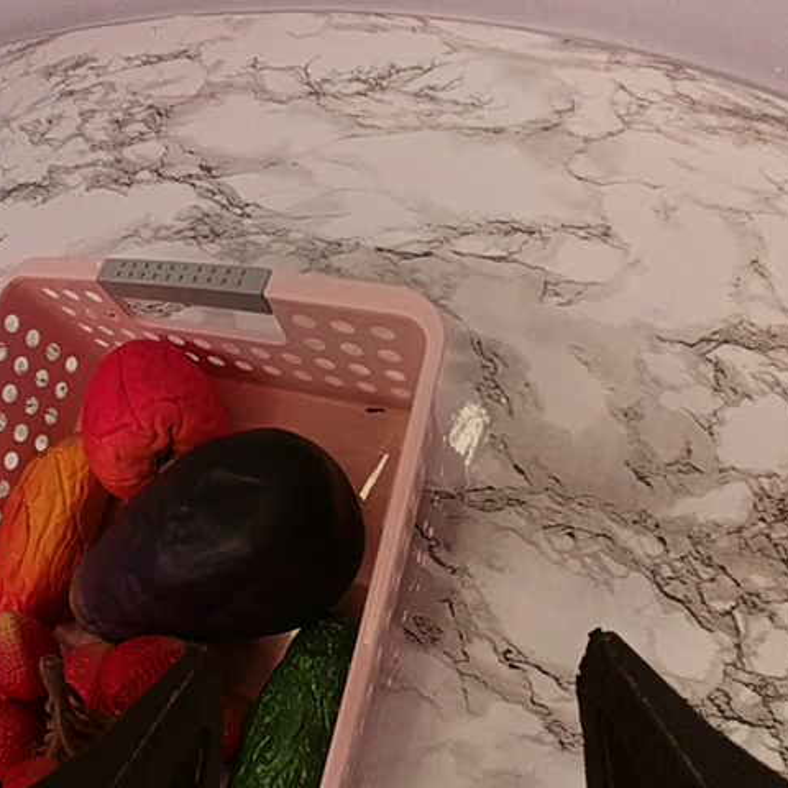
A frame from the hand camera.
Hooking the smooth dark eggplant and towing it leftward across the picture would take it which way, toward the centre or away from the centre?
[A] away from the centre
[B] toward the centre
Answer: [A] away from the centre
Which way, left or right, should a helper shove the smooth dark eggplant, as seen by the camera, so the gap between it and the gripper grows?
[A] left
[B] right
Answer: [A] left
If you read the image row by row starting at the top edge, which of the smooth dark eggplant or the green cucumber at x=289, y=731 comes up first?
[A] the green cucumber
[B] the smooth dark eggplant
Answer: [B] the smooth dark eggplant
